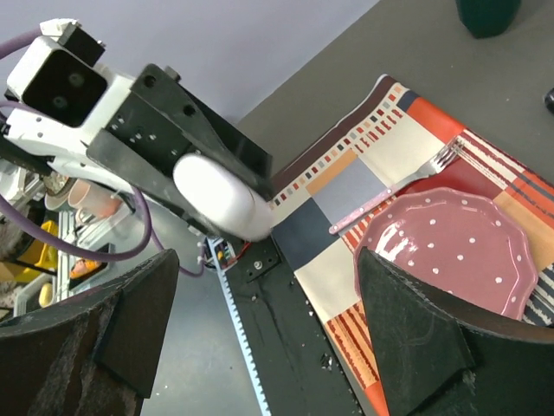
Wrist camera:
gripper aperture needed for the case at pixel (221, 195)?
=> 2.5 cm
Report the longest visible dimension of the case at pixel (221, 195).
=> 6.0 cm
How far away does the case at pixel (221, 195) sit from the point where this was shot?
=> 15.6 cm
